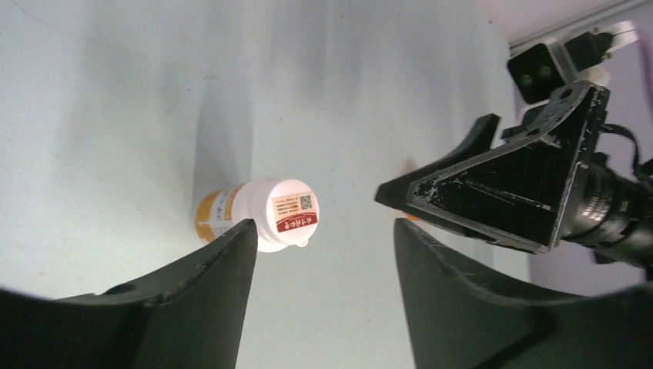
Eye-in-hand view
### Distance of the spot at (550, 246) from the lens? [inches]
I'd say 6.9 in.

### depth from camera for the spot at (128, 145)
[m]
Roughly 0.231 m.

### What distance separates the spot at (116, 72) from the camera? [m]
0.231 m, roughly.

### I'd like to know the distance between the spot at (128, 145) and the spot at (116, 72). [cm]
It's about 5.2 cm.

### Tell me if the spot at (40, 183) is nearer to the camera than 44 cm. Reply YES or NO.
YES

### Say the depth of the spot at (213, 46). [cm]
Maybe 28.5 cm.

